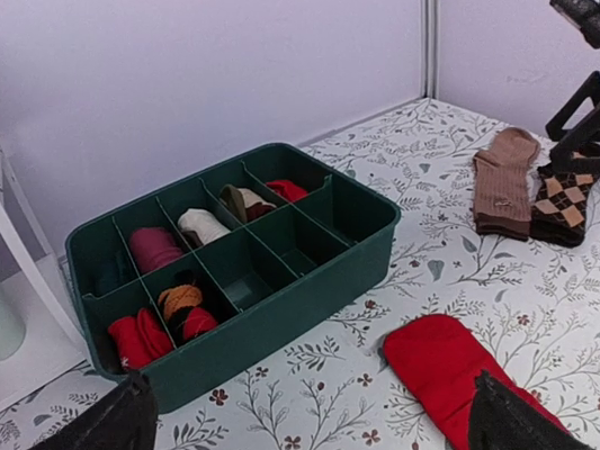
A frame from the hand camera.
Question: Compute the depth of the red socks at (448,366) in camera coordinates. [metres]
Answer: 0.299 m.

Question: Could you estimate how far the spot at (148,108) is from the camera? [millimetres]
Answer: 507 mm.

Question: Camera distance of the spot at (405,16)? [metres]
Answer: 0.733 m.

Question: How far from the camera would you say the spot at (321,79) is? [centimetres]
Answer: 67.3 cm.

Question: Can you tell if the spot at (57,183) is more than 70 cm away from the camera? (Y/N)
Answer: N.

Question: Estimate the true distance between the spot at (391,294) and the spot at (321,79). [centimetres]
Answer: 44.8 cm.

